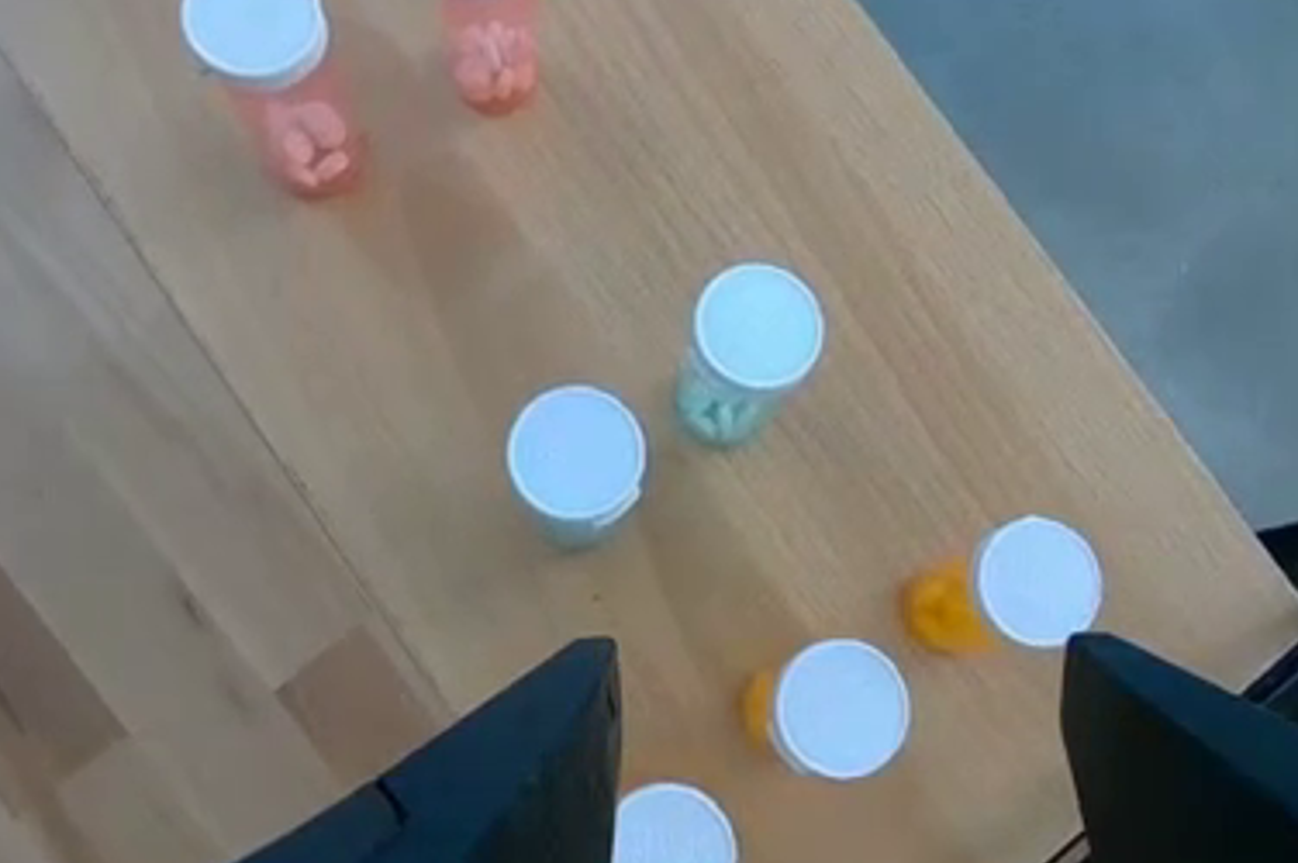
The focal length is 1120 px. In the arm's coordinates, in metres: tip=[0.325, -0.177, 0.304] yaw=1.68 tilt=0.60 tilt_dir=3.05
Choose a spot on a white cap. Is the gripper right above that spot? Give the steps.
White cap: at (674, 854)
Going straight down, the gripper lands at: (705, 719)
Error right in the image ≈ -0.011 m
Error up in the image ≈ -0.025 m
Image right, in the arm's axes = (cos(yaw), sin(yaw)) = (cos(1.68), sin(1.68)) = (-0.109, 0.994)
Image up, in the arm's axes = (-sin(yaw), cos(yaw)) = (-0.994, -0.109)
Move = error right × image right + error up × image up = -0.011 × (-0.109, 0.994) + (-0.025) × (-0.994, -0.109) = (0.026, -0.008) m
New position = tip + move = (0.325, -0.177) + (0.026, -0.008) = (0.351, -0.185) m
Distance to move = √(0.026² + (-0.008)²) = 0.027 m
Lined up (within 0.02 m)? 0.027 ≥ 0.02, so no
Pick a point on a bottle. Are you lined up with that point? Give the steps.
Bottle: at (253, 15)
Going straight down, the gripper lands at: (705, 719)
Error right in the image ≈ -0.097 m
Error up in the image ≈ 0.133 m
Image right, in the arm's axes = (cos(yaw), sin(yaw)) = (cos(1.68), sin(1.68)) = (-0.109, 0.994)
Image up, in the arm's axes = (-sin(yaw), cos(yaw)) = (-0.994, -0.109)
Move = error right × image right + error up × image up = -0.097 × (-0.109, 0.994) + 0.133 × (-0.994, -0.109) = (-0.122, -0.111) m
New position = tip + move = (0.325, -0.177) + (-0.122, -0.111) = (0.203, -0.288) m
Distance to move = √((-0.122)² + (-0.111)²) = 0.165 m
Lined up (within 0.02 m)? 0.165 ≥ 0.02, so no
